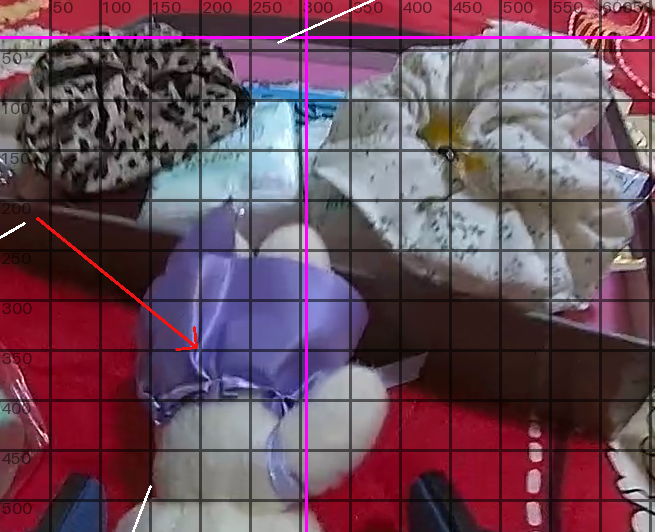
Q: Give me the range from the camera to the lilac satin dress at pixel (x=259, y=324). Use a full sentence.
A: The z-distance from the camera to the lilac satin dress at pixel (x=259, y=324) is 4.7 inches.
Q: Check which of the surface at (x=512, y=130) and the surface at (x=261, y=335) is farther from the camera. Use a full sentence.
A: For the surface at (x=512, y=130) versus the surface at (x=261, y=335), the deeper object is the surface at (x=512, y=130).
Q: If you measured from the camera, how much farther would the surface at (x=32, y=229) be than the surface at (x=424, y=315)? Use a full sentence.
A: Measured from the camera, the surface at (x=32, y=229) sits behind the surface at (x=424, y=315) by 1.2 inches.
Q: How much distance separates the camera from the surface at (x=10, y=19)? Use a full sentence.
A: Measured from the camera, the surface at (x=10, y=19) is 16.6 inches away.
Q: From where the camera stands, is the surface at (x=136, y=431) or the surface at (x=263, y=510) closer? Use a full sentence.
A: Between the surface at (x=136, y=431) and the surface at (x=263, y=510), the one closer to the camera is the surface at (x=263, y=510).
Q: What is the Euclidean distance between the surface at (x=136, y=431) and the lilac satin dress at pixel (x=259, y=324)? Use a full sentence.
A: The distance from the surface at (x=136, y=431) to the lilac satin dress at pixel (x=259, y=324) is 2.3 inches.
